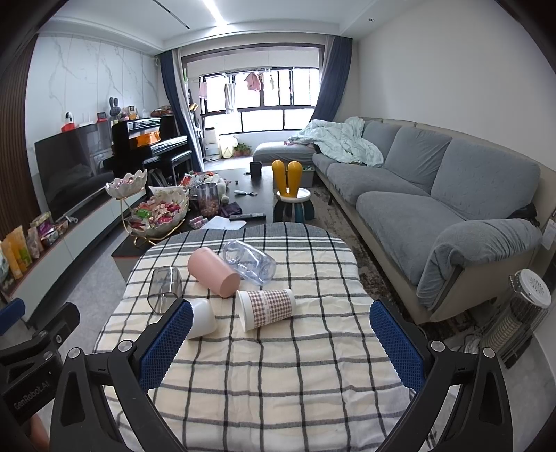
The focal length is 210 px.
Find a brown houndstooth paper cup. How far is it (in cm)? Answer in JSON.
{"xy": [261, 308], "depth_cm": 33.0}
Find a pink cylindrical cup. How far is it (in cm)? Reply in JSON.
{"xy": [205, 266], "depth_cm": 41.6}
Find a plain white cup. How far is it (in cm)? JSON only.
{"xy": [203, 316], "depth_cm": 31.8}
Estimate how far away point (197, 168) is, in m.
3.19
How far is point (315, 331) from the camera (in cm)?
34.6
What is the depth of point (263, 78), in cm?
338.9
